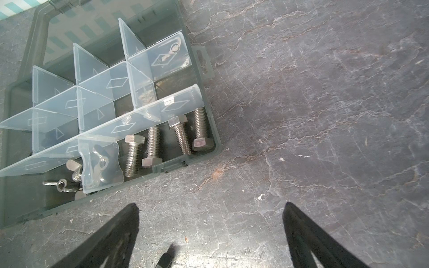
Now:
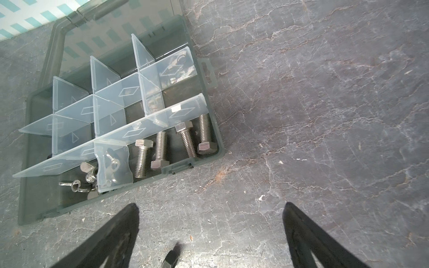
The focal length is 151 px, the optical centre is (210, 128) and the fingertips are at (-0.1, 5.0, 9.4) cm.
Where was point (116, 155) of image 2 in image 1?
[104, 152]
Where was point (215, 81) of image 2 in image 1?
[212, 72]
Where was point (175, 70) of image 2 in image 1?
[168, 60]
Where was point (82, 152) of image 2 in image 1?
[66, 149]
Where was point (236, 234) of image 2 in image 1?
[234, 236]
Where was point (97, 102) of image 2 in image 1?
[82, 95]
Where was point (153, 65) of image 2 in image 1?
[143, 53]
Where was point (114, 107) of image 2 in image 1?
[101, 101]
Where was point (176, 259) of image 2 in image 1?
[170, 262]
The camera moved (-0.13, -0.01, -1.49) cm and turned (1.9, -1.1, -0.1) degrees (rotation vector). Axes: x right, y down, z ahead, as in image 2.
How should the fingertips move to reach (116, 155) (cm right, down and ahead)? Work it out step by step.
In image 1: (104, 152)
Lens distortion: small
Without the rotation = (104, 152) rotated by (-1.9, 1.1, 0.1) degrees = (108, 157)
Disparity in x = 108 - 116 = -8 px, too small to triangulate
Depth: about 20.9 cm
Right of the camera: about -13.2 cm
Down from the camera: about 3.5 cm
Offset = (right, down, depth) - fingertips = (-13.2, 3.5, 20.9) - (-0.1, 5.0, 9.4) = (-13.1, -1.5, 11.5) cm
Between the fingers? no
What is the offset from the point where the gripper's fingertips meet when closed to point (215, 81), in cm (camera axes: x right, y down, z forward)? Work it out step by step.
In image 1: (212, 72)
Lens distortion: small
Without the rotation = (212, 72) rotated by (-1.9, 1.1, 0.1) degrees = (215, 78)
Disparity in y = 78 - 81 = -3 px, too small to triangulate
Depth: about 18.7 cm
Right of the camera: about 0.6 cm
Down from the camera: about -5.5 cm
Offset = (right, down, depth) - fingertips = (0.6, -5.5, 18.7) - (-0.1, 5.0, 9.4) = (0.7, -10.5, 9.3) cm
Between the fingers? no
